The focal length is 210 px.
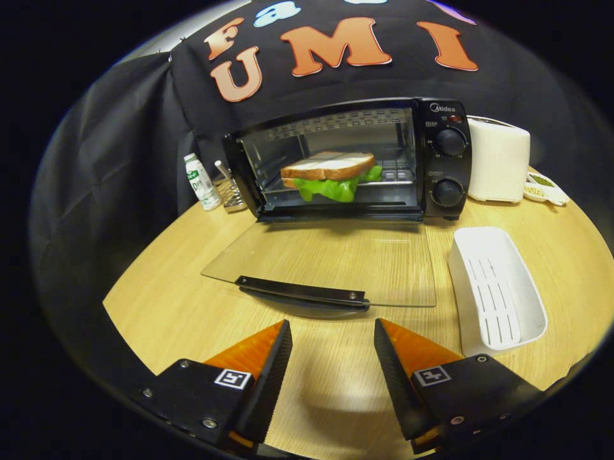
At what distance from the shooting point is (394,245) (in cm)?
25.4

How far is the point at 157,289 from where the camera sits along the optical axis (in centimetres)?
32.3

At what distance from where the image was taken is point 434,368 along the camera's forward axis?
5.7 centimetres

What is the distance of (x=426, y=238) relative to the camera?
24.5 cm

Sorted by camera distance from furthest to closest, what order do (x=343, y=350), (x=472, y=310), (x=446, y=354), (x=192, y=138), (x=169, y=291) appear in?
1. (x=192, y=138)
2. (x=169, y=291)
3. (x=343, y=350)
4. (x=472, y=310)
5. (x=446, y=354)

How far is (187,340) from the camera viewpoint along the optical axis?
0.687ft

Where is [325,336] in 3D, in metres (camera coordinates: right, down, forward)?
(0.015, 0.119, 0.179)

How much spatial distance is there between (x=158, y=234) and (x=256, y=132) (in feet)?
3.31

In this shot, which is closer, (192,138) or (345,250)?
(345,250)

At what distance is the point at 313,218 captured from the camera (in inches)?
12.48

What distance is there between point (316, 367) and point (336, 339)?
3.8 cm

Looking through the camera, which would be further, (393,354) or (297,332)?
(297,332)

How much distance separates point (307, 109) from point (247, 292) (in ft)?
0.88

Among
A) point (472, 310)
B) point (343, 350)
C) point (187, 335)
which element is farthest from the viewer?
point (187, 335)

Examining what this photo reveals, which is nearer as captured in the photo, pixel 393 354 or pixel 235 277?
pixel 393 354

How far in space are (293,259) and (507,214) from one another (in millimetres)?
357

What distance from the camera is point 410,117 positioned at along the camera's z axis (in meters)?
0.18

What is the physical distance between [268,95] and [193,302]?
0.80 m

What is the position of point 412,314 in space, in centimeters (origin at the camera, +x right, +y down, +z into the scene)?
(10.1, 9.5, 17.0)

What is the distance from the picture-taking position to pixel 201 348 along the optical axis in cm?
19.7

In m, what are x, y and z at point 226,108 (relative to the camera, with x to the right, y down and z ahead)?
(-0.380, -0.616, 0.731)

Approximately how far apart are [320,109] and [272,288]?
9.55 inches

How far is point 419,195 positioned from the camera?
0.24m
